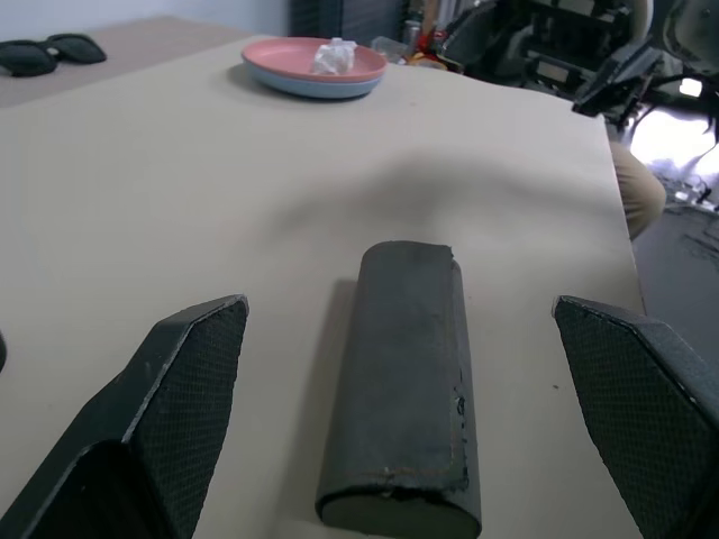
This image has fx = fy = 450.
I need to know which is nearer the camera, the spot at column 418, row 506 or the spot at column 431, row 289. the spot at column 418, row 506
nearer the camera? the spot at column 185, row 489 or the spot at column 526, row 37 the spot at column 185, row 489
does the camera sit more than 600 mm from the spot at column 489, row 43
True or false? false
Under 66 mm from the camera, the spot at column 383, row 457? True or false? false
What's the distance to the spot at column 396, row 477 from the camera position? approximately 152 mm
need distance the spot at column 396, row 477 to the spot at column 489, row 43 approximately 240 mm
